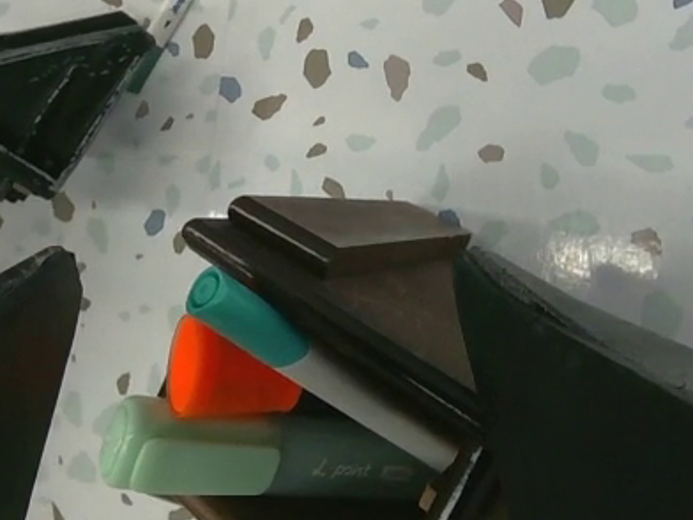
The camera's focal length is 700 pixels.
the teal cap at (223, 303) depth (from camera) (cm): 15.2
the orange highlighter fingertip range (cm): 3.9
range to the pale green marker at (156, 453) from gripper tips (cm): 5.7
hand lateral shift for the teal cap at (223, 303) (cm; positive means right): -0.9
